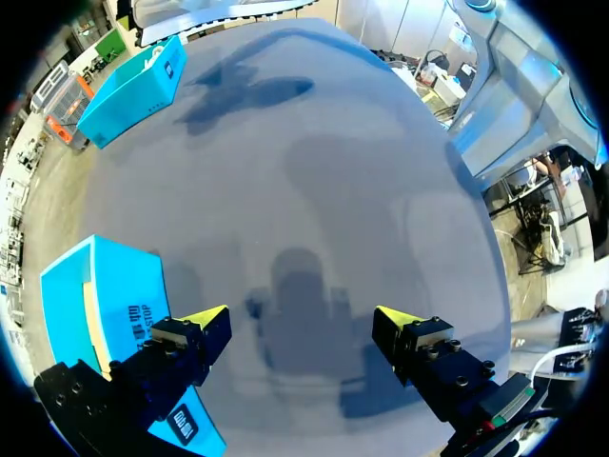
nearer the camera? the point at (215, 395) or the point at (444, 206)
The point at (215, 395), I think.

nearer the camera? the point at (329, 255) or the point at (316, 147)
The point at (329, 255), I think.

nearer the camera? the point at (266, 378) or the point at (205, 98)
The point at (266, 378), I think.

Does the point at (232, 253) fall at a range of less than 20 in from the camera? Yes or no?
Yes.

